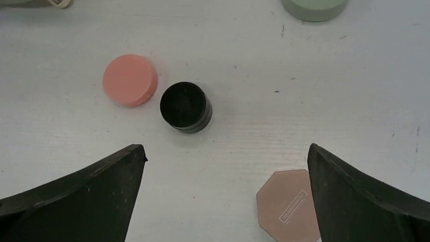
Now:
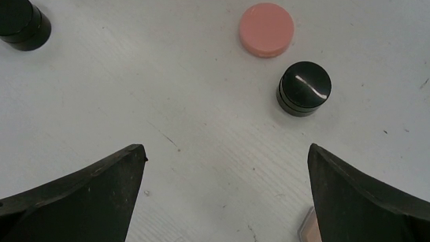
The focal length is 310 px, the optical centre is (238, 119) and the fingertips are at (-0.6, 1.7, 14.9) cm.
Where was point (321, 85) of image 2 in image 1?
[194, 96]
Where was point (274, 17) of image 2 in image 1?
[127, 66]
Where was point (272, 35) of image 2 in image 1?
[136, 81]
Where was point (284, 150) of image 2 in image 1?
[208, 164]
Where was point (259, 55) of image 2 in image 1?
[138, 104]
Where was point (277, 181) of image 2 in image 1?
[218, 193]
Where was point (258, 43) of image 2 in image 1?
[131, 95]
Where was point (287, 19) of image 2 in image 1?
[138, 60]
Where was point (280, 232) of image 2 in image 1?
[247, 232]
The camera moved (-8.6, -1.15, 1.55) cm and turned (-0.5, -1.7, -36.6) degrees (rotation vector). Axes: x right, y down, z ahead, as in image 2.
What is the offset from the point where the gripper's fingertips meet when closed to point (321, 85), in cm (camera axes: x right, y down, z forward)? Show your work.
Same point in image 1: (194, 96)
Lens distortion: small
Corrected for the turn = (194, 96) rotated by (0.5, 1.7, 36.6) degrees = (226, 75)
Parallax in x = 226 − 321 = -95 px
Pixels from centre = 226 − 238 = -12 px
Depth = (focal length × move right − pixels from centre × move ahead) ÷ parallax = (310 × (-8.6) − (-12) × 1.55) ÷ (-95) = (-2666 − (-18.6)) ÷ (-95) = -2647.4 ÷ (-95) = 27.9 cm
Right of the camera = (x − centre x) × depth ÷ focal length = (321 − 238) × 27.9 ÷ 310 = 7.5 cm
Down from the camera = (y − centre y) × depth ÷ focal length = (85 − 119) × 27.9 ÷ 310 = -3.1 cm
Offset = (right, down, depth) − fingertips = (7.5, -3.1, 27.9) − (-0.6, 1.7, 14.9) = (8.1, -4.8, 13.0) cm
If I closed now, would that point be between the fingertips? no
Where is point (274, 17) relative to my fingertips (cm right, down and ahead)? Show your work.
Same point in image 1: (127, 66)
Lens distortion: small
Corrected for the turn = (127, 66) rotated by (0.5, 1.7, 36.6) degrees = (190, 11)
Parallax in x = 190 − 274 = -84 px
Pixels from centre = 190 − 238 = -48 px
Depth = (focal length × move right − pixels from centre × move ahead) ÷ parallax = (310 × (-8.6) − (-48) × 1.55) ÷ (-84) = (-2666 − (-74.4)) ÷ (-84) = -2591.6 ÷ (-84) = 30.9 cm
Right of the camera = (x − centre x) × depth ÷ focal length = (274 − 238) × 30.9 ÷ 310 = 3.6 cm
Down from the camera = (y − centre y) × depth ÷ focal length = (17 − 119) × 30.9 ÷ 310 = -10.2 cm
Offset = (right, down, depth) − fingertips = (3.6, -10.2, 30.9) − (-0.6, 1.7, 14.9) = (4.2, -11.9, 16.0) cm
If I closed now, would that point be between the fingertips? no
